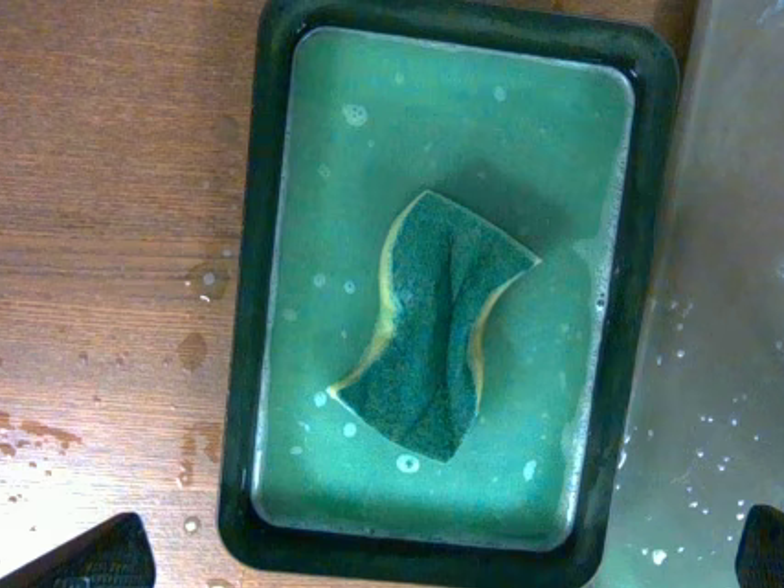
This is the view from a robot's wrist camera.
**Question:** Would you say the sponge near 454,260 is less than 10 centimetres from the gripper's fingertips? Reply YES or NO.
**Answer:** NO

**Question:** What distance is the dark tray near 481,561 from the camera at? No need to be exact. Reply in plain English.
**Answer:** Its depth is about 32 centimetres.

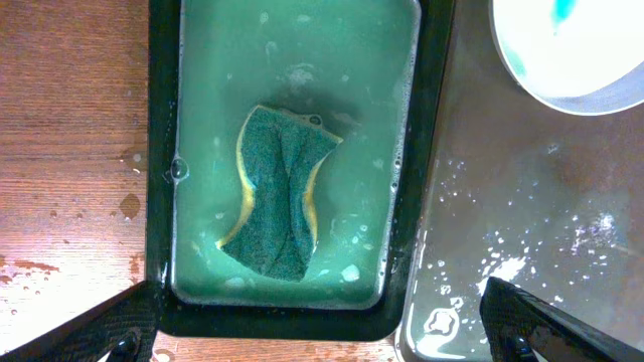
**Question:** Would you say the sponge near 285,142 is less than 6.1 centimetres from the gripper's fingertips? Reply YES or NO.
**Answer:** NO

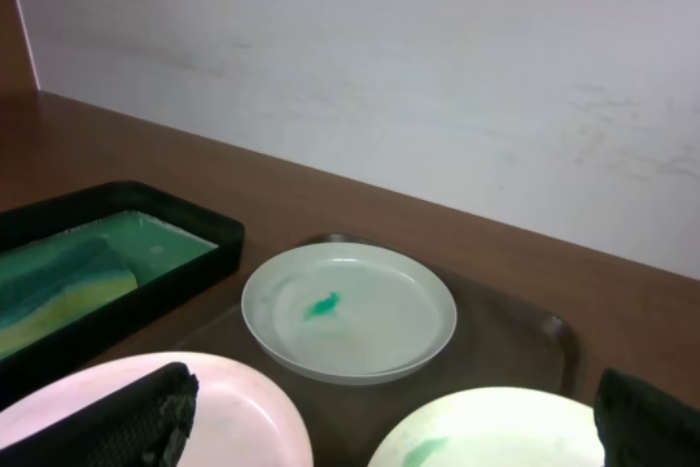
**Question:** Would you say the sponge near 43,299 is less than 73 centimetres from the gripper's fingertips? Reply YES or NO.
**Answer:** YES

